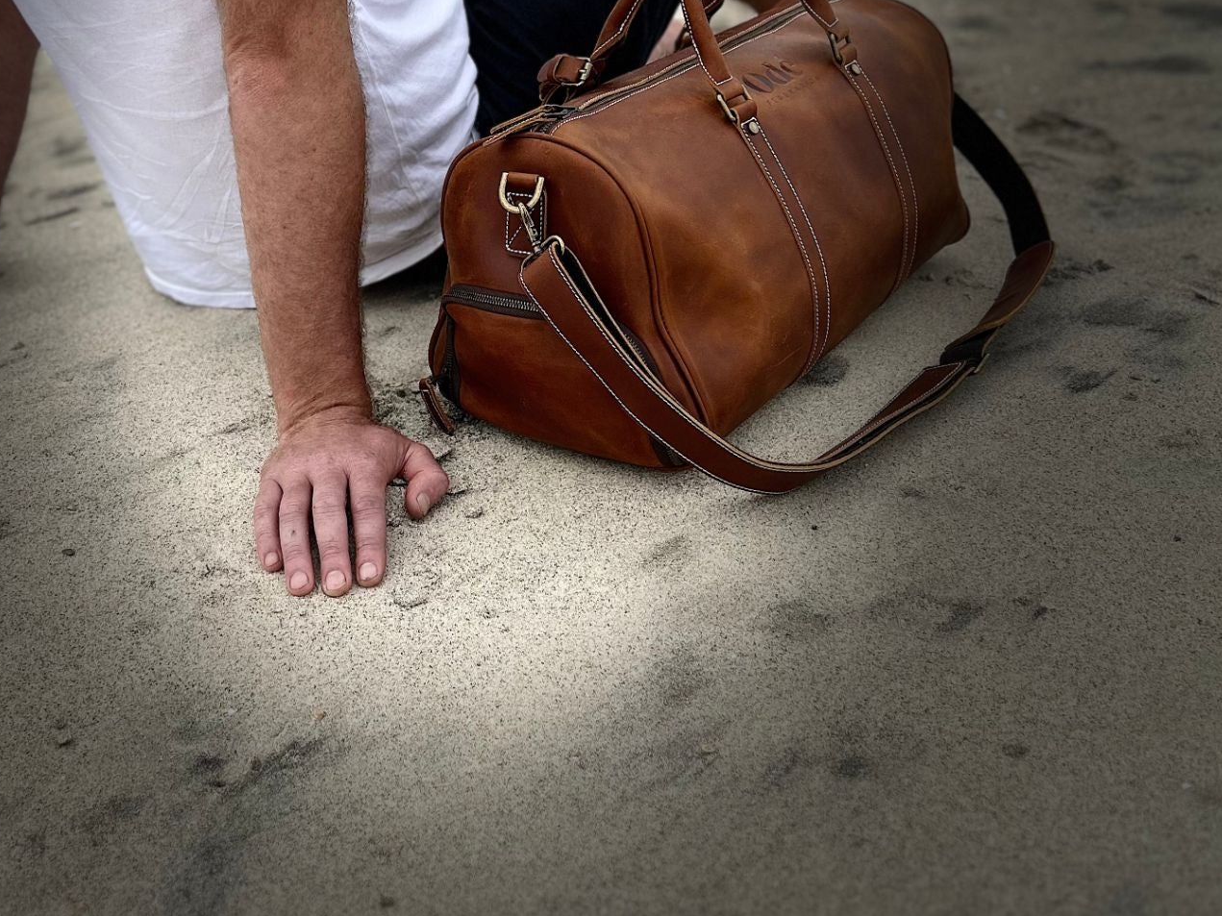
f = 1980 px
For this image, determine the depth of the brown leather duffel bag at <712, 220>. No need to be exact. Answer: It's about 151 cm away.
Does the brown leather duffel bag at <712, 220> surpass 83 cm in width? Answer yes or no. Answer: no
